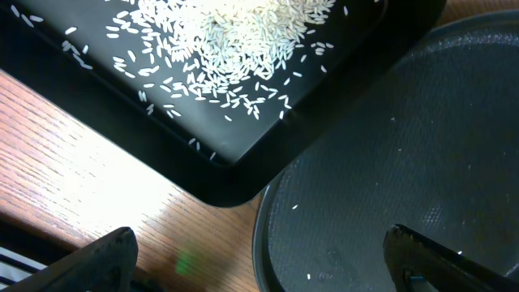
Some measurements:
[request] What is the Euclidean distance from the gripper fingertips to the black tray at pixel [371, 36], in centimetres? No need to be exact. Format: JSON
[reply] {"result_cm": 16}
